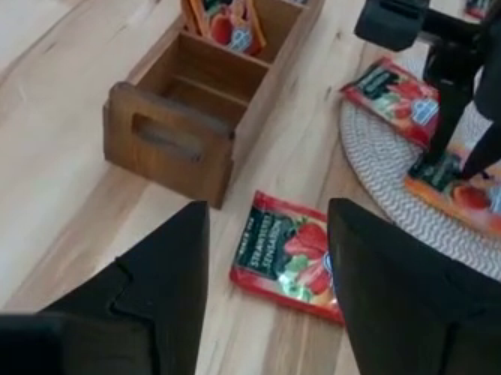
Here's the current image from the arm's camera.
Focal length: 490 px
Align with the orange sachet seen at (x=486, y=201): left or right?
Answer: That's right.
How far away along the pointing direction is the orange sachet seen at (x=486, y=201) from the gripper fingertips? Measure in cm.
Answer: The orange sachet seen at (x=486, y=201) is 18.0 cm ahead.
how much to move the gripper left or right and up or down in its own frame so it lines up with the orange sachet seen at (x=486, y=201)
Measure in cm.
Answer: To line the gripper up with the orange sachet seen at (x=486, y=201) in its own frame, it should move 15.3 cm right and 8.5 cm down.
